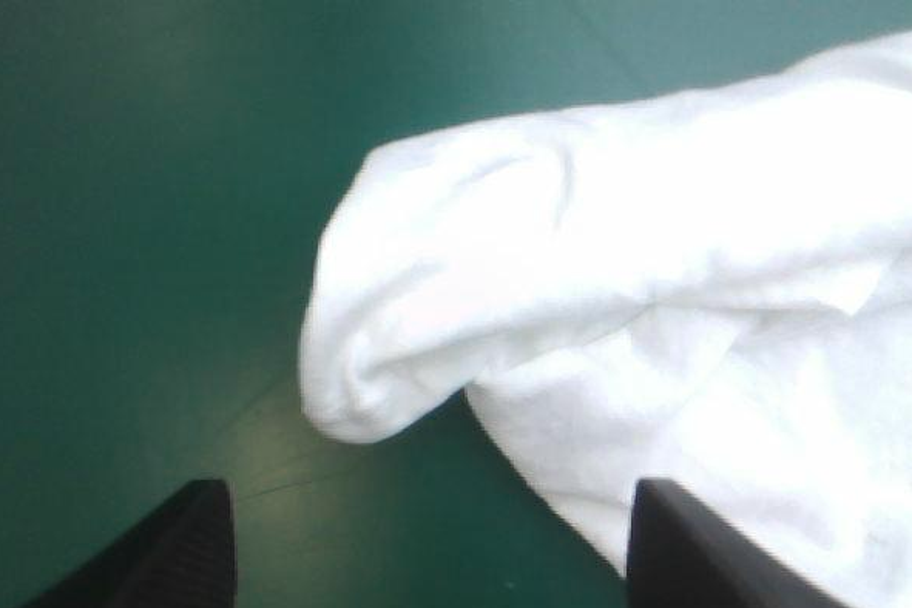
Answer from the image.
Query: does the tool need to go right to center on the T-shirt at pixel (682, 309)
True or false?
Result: true
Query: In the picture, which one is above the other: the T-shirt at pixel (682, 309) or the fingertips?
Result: the T-shirt at pixel (682, 309)
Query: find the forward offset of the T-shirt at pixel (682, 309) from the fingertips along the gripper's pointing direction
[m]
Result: 0.071
